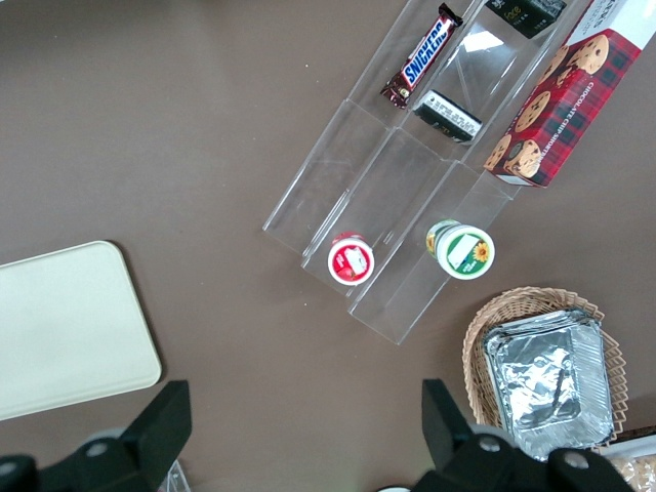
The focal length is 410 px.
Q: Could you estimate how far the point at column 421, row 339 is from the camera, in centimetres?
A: I'd say 65.0 centimetres.
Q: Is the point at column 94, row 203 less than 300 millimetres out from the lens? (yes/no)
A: no
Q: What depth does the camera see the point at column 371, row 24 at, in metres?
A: Roughly 0.569 metres.
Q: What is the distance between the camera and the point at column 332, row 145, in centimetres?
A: I'd say 59.7 centimetres.
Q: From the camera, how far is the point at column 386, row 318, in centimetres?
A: It's roughly 61.5 centimetres from the lens.
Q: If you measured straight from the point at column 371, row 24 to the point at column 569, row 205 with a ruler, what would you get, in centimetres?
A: roughly 38.9 centimetres
